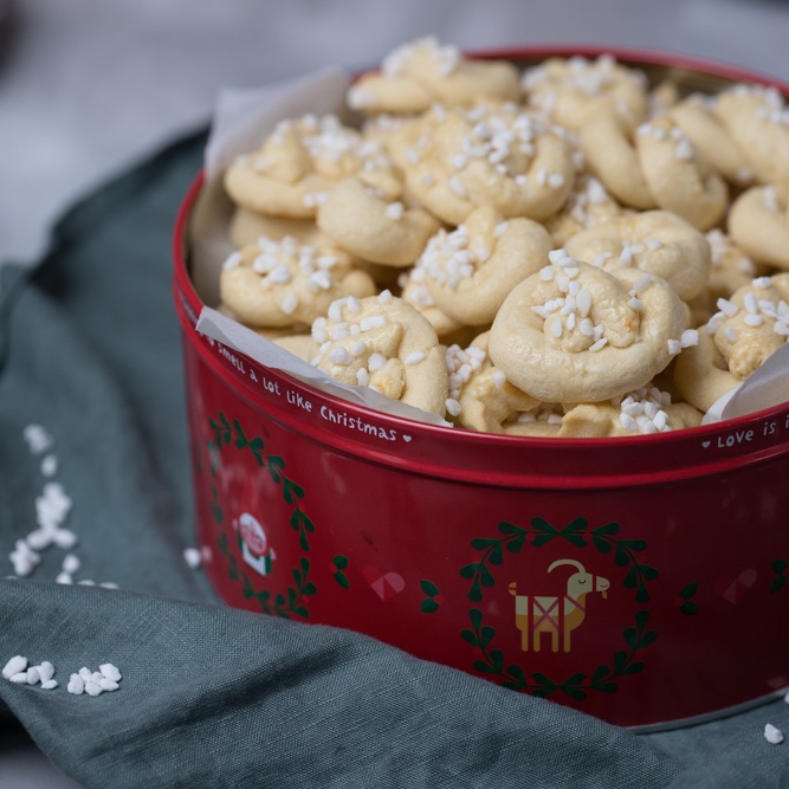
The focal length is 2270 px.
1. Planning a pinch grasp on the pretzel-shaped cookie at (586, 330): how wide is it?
About 5.1 cm.
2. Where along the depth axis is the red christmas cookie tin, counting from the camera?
The camera is 57.1 cm from the red christmas cookie tin.
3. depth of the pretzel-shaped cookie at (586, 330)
Close to 57.4 cm.
